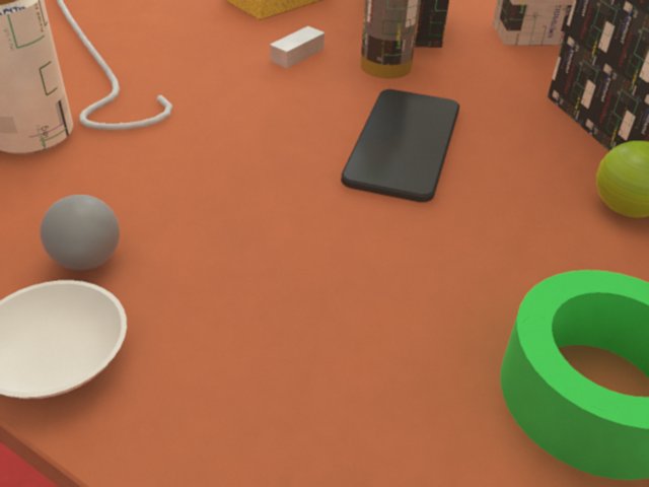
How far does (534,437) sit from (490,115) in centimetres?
35.6

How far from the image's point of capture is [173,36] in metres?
0.765

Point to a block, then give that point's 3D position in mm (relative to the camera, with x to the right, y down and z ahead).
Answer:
[297,47], at (-28, -201, 716)

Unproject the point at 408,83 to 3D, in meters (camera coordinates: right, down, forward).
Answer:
(0.084, -0.160, 0.702)

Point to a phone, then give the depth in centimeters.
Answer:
(403, 146), 60.1 centimeters

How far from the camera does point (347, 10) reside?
83.1cm

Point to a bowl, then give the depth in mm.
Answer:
[57, 337], 435 mm

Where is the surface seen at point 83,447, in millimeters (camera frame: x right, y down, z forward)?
(-132, 112, 383)

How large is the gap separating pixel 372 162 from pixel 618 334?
239 mm

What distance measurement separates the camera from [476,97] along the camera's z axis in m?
0.685

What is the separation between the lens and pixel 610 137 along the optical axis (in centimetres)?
61.4

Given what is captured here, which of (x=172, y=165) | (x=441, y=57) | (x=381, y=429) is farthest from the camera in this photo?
(x=441, y=57)

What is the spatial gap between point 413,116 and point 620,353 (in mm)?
291

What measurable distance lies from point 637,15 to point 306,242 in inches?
12.68

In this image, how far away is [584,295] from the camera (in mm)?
418

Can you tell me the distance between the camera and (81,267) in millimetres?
467

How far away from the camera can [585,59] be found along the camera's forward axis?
2.052 ft

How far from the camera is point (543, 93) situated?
69.6cm

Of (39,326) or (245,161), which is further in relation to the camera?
(245,161)

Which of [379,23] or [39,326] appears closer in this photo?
[39,326]
